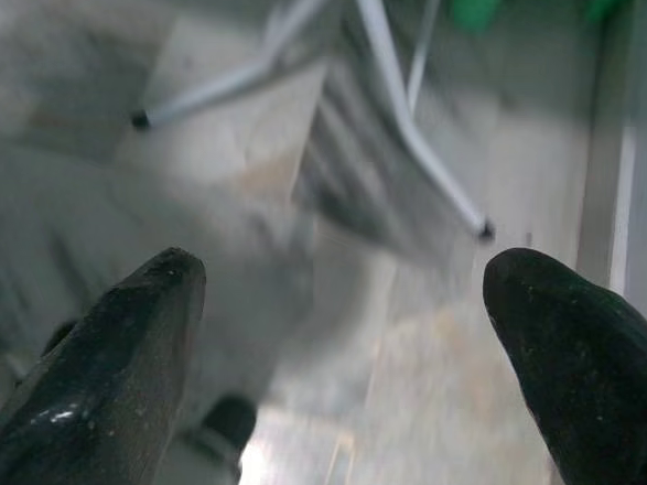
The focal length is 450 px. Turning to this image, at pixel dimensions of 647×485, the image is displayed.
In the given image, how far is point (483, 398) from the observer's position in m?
0.671

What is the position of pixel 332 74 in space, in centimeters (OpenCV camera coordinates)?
(1.5, -29.8, 79.9)

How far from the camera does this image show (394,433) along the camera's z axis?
0.641 meters

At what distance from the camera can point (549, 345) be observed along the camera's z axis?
77 mm

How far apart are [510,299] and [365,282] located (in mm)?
611

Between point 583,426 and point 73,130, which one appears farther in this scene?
point 73,130

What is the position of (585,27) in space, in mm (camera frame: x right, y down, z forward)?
(514, -422, 895)

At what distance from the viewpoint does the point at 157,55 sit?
2.672ft

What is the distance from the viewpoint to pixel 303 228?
710 mm

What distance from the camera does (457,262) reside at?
72.6 cm

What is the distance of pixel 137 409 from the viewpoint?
0.065m

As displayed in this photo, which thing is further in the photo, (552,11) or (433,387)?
(552,11)

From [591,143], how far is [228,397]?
0.754 metres

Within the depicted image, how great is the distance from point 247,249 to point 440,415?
37.5 cm

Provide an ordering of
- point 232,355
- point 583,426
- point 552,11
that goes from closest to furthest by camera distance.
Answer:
1. point 583,426
2. point 232,355
3. point 552,11

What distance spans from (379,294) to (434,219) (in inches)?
6.27

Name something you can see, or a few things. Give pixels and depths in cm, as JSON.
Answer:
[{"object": "folding legs", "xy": [402, 107], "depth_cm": 59.6}]

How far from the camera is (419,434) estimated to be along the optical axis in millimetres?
645
